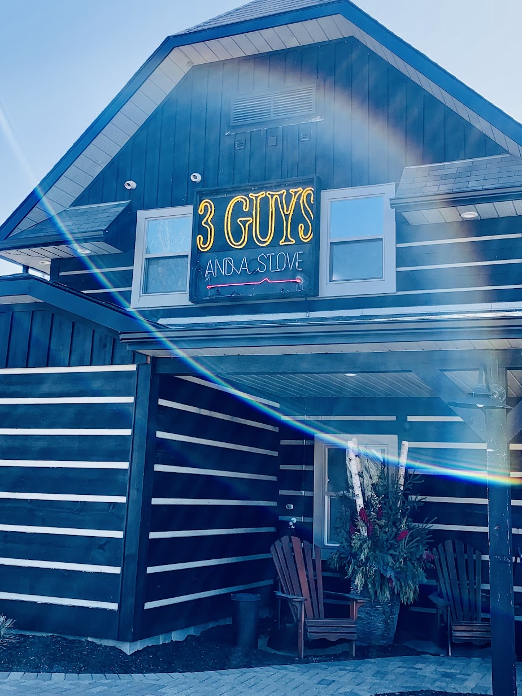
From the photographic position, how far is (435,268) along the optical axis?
9.58 m

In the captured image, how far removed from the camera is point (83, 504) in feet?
28.0

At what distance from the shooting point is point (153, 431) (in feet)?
27.6

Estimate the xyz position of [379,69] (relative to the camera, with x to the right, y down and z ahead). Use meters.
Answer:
(1.63, -3.82, 10.40)

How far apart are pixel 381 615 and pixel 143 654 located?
2865mm

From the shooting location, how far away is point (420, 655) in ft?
29.7

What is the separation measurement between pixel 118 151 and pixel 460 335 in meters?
7.12

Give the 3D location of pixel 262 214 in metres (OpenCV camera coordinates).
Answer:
(0.02, -1.82, 10.46)

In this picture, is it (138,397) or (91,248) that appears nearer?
(138,397)

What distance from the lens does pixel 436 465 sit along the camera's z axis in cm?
1023

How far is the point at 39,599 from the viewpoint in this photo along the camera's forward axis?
8.54 meters

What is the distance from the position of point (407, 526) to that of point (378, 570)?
2.11 feet

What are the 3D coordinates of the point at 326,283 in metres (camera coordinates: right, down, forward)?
(0.85, -0.84, 9.98)

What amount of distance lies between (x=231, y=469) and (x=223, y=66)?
593cm

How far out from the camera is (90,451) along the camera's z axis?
8632mm

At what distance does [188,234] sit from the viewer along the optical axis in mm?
10967

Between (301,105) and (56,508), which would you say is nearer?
(56,508)

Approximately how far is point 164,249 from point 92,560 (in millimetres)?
4569

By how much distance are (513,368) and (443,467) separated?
3.53 m

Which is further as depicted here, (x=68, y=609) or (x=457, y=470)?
(x=457, y=470)

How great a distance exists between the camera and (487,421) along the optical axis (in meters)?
6.99
